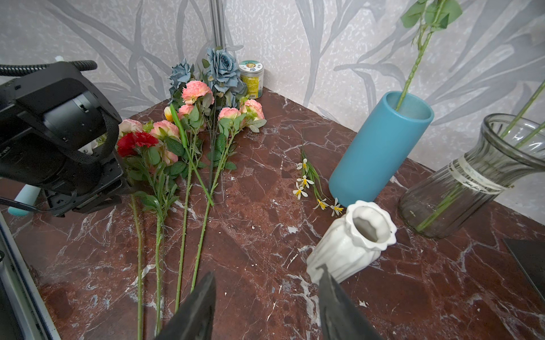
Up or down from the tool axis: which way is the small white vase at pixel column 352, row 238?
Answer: down
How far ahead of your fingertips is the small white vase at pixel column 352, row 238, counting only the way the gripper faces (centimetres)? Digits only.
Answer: 9
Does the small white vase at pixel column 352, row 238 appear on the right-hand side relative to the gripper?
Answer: yes
